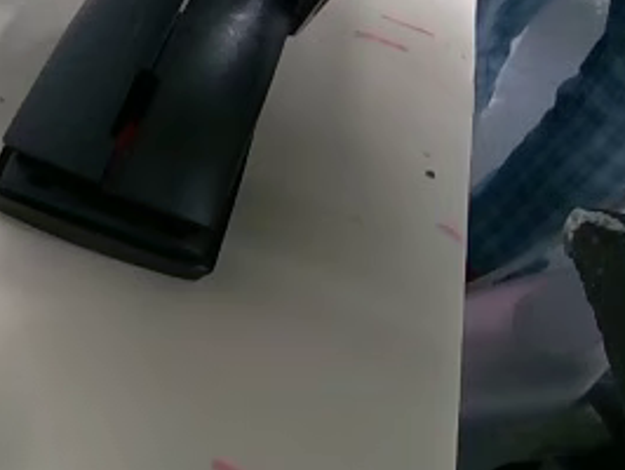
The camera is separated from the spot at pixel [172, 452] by 18.8 centimeters.
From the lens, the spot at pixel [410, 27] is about 35.5 centimeters away.
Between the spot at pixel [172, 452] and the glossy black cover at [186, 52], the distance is 9.8 centimeters.
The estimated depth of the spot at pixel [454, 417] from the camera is 22.4 centimeters.
